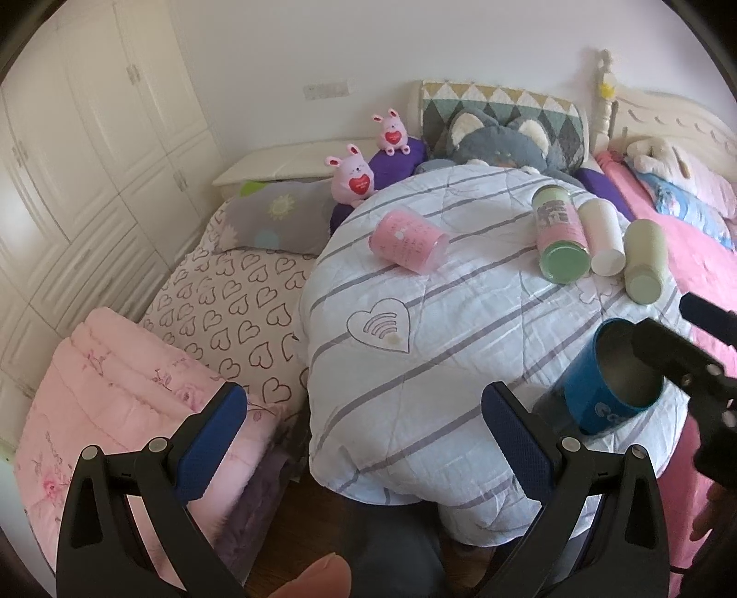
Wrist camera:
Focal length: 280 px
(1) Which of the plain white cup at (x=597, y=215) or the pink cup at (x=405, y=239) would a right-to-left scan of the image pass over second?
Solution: the pink cup
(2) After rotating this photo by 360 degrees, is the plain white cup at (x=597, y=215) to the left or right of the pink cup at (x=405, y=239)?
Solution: right
